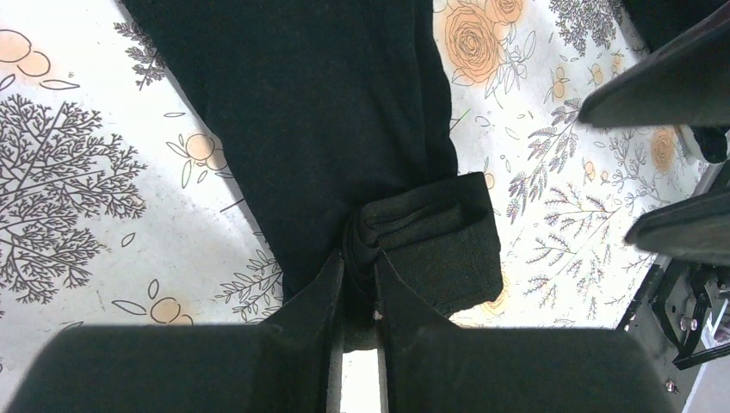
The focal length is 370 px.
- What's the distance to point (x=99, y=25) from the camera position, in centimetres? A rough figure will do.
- Depth: 12 cm.
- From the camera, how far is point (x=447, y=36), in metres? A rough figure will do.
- 0.19 m.
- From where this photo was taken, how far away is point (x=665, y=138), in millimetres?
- Roughly 310 mm from the viewpoint.
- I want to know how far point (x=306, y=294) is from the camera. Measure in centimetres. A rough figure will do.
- The depth is 10 cm.
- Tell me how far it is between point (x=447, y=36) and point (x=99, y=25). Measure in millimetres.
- Roughly 153 mm.
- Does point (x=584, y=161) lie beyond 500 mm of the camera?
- no
